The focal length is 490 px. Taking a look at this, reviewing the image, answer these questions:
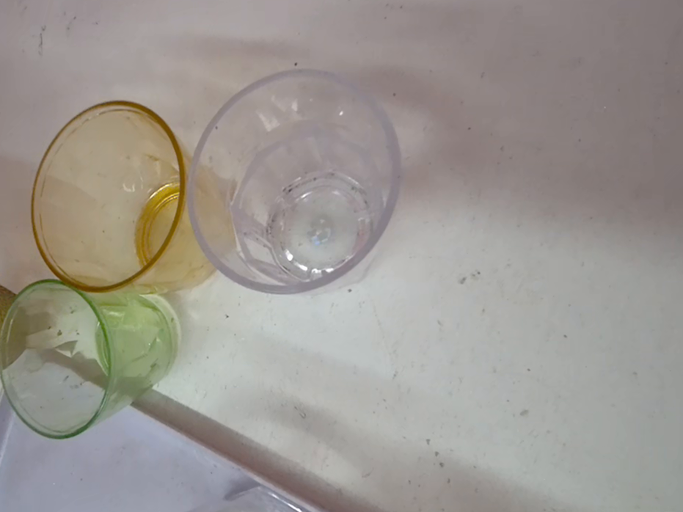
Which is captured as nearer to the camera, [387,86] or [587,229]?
[587,229]

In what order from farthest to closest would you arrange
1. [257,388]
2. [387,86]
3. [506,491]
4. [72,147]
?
[387,86]
[257,388]
[506,491]
[72,147]

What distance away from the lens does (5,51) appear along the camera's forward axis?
341 mm

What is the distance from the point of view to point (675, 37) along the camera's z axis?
0.286 m

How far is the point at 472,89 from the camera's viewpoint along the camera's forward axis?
292 mm

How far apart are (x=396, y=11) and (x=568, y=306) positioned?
0.171 metres

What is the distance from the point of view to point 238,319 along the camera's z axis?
11.16 inches

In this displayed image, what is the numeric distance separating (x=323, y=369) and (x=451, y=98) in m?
0.149

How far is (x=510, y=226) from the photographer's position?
0.277 meters

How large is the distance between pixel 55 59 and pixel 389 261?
0.906ft

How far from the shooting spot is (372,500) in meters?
0.259

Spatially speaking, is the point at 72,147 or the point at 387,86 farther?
the point at 387,86

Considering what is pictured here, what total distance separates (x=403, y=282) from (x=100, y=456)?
206mm

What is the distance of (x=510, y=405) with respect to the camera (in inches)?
10.31

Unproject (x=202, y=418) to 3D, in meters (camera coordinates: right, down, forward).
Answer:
(-0.081, 0.090, 0.275)

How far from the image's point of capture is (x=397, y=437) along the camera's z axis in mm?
264

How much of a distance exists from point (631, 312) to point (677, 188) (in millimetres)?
54

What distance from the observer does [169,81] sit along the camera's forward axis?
31.7 cm

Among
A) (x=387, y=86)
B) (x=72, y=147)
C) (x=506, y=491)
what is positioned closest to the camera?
(x=72, y=147)

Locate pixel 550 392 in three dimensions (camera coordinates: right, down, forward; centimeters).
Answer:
(9.1, 6.0, 26.1)

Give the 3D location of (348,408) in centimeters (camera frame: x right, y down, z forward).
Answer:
(0.2, 7.6, 26.8)

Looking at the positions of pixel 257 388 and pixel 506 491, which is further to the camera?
pixel 257 388
